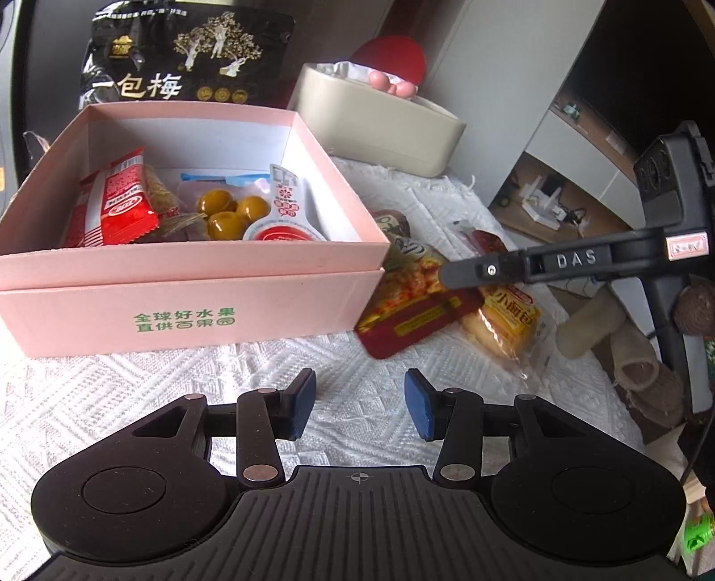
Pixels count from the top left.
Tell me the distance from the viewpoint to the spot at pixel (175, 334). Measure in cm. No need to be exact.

14

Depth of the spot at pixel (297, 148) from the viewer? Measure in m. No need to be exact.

0.26

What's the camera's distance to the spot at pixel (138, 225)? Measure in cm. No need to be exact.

14

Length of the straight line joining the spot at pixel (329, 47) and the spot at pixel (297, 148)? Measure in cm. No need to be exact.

58

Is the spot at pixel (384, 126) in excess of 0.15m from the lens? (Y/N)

Y

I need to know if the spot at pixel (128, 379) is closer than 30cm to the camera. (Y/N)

Y

